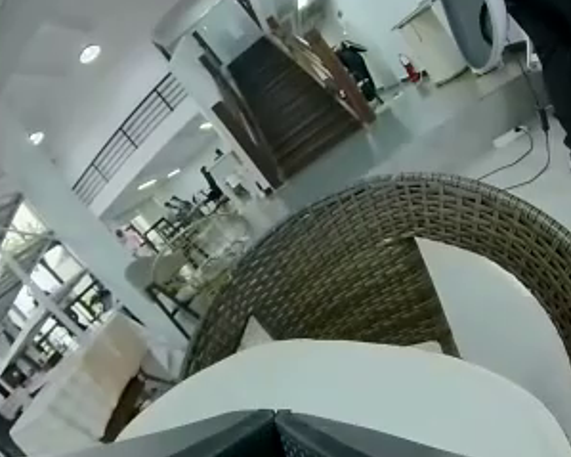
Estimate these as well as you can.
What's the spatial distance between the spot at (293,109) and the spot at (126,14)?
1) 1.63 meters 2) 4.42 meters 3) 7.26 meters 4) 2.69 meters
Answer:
2
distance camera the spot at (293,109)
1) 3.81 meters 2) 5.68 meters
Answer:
1
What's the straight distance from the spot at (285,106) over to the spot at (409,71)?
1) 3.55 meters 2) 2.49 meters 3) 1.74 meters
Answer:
3
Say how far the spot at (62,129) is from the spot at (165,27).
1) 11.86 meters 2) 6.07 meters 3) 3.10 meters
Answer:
3
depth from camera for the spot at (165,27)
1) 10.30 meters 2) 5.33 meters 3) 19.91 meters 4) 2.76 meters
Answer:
2
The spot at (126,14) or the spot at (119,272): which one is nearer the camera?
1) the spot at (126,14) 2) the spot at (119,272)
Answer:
2
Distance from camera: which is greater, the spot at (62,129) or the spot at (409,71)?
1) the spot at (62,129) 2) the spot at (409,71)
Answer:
1
